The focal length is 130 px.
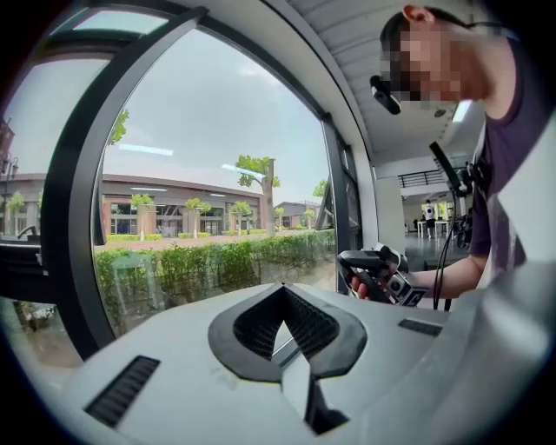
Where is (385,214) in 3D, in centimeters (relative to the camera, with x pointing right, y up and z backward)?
(146.1, 10.2, -150.6)

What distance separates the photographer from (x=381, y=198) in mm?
1523

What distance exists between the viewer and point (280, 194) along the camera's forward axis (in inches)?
29.79

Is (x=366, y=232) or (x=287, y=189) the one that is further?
(x=366, y=232)

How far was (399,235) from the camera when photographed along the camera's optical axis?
138.2 centimetres

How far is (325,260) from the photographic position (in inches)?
42.62

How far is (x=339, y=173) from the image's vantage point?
114.5cm

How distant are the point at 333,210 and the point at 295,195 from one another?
1.760 feet

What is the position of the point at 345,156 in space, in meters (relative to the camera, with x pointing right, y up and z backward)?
(0.973, 0.945, -1.679)

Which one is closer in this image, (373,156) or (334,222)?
(334,222)

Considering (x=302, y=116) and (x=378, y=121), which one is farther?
(x=378, y=121)

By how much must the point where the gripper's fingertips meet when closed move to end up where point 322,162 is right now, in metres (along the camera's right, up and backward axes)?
(0.404, 0.601, -1.019)

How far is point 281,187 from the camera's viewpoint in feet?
2.514

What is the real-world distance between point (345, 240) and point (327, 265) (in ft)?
0.972

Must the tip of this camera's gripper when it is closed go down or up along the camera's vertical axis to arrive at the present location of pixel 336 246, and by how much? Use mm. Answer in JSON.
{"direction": "down", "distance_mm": 184}

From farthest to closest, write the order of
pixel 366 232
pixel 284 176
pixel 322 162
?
1. pixel 366 232
2. pixel 322 162
3. pixel 284 176

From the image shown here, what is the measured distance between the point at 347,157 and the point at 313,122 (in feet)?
3.227

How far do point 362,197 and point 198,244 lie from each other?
2.010m

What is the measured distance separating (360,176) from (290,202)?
1.515 meters

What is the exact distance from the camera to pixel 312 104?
0.991 m

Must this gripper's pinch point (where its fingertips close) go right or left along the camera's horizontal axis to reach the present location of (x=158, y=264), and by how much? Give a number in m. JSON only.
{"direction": "left", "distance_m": 0.421}

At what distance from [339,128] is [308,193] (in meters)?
1.201

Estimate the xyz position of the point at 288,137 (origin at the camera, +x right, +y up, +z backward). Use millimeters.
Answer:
(71, 575, -807)

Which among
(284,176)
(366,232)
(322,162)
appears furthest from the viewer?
(366,232)

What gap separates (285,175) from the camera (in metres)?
0.785

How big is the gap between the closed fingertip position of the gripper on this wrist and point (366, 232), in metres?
2.020

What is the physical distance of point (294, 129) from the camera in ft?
2.779
